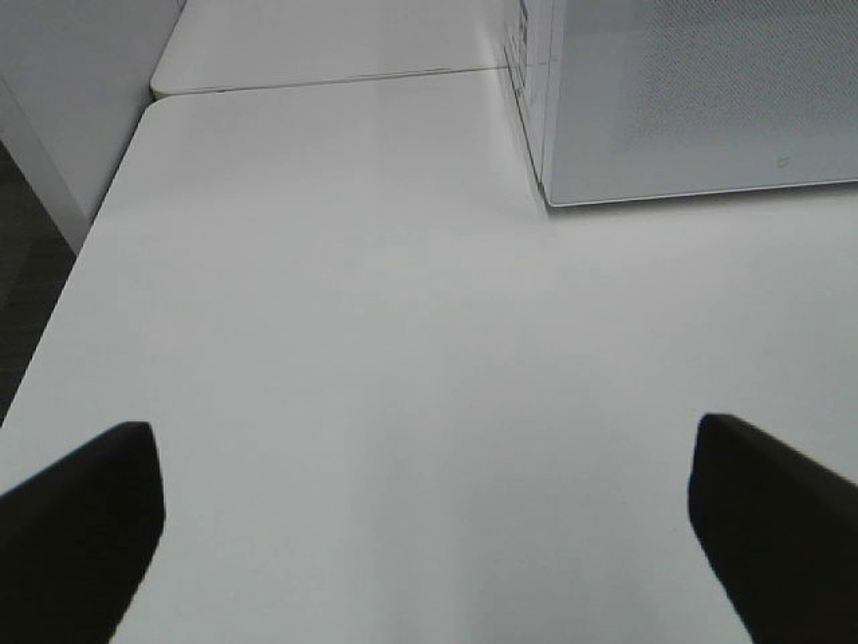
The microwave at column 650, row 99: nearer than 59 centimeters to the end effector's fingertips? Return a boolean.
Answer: True
